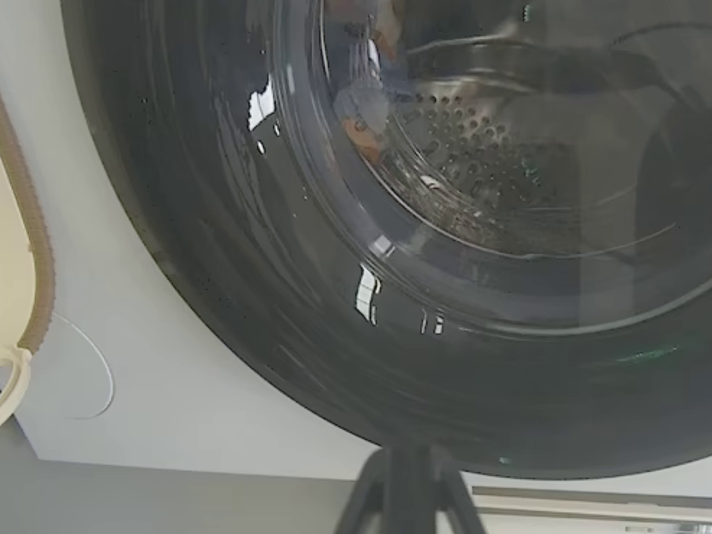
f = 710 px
Input: Find the distance between the point at (399, 160) and the camera. Round it.
Output: approx. 43 cm
Input: So how far is the point at (416, 413) from the point at (563, 410)? Round it.
Output: approx. 9 cm
Input: please estimate depth for the point at (572, 371)
Round it.
Output: approx. 41 cm
Input: What distance separates the point at (563, 410) from the camera? Round it.
Output: approx. 41 cm
Input: For this image, determine the depth of the point at (600, 312). Round it.
Output: approx. 41 cm
Input: Depth of the point at (416, 413) from the viewer? Round it.
Output: approx. 42 cm
Input: what's the real distance the point at (572, 371) to the point at (441, 133)
Round it.
Output: approx. 16 cm
Input: How much is the distance from the point at (600, 312) to the point at (96, 188)? Round it.
Output: approx. 31 cm
